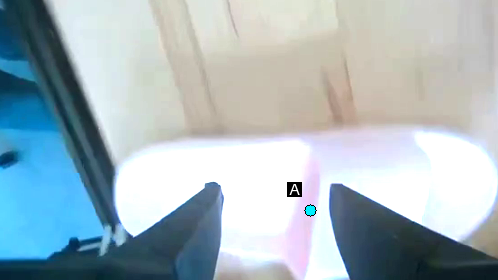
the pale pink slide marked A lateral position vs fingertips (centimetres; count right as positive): 2.3
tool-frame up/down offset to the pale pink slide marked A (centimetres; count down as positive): 4.3
